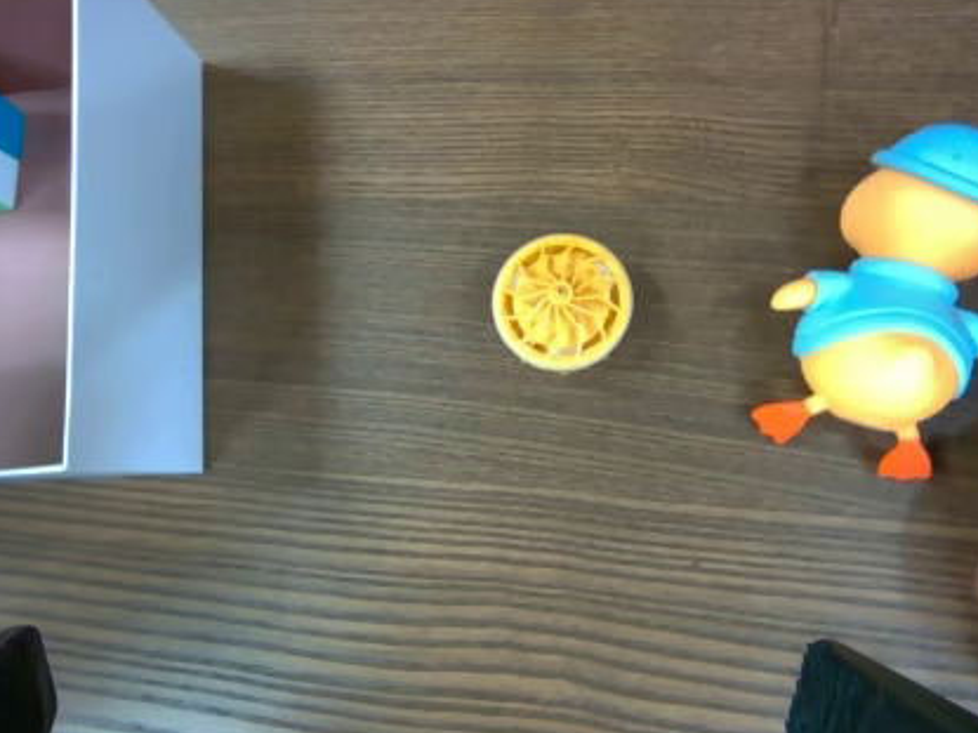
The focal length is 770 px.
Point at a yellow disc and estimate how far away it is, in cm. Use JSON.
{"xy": [562, 298], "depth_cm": 28.3}
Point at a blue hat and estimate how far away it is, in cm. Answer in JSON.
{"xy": [957, 156], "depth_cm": 24.1}
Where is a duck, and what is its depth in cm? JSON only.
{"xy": [891, 345], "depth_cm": 24.1}
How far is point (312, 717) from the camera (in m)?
0.308
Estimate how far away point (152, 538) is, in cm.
33.0
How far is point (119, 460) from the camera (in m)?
0.268
